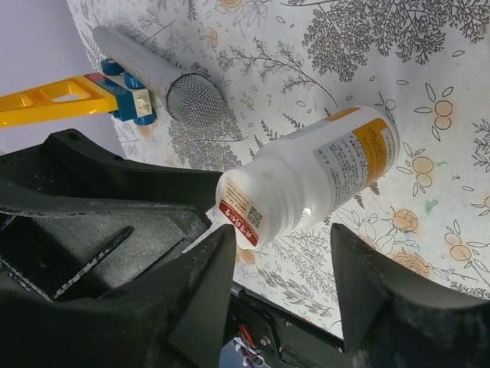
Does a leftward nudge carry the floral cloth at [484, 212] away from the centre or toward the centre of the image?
toward the centre
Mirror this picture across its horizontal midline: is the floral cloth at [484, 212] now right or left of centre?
right
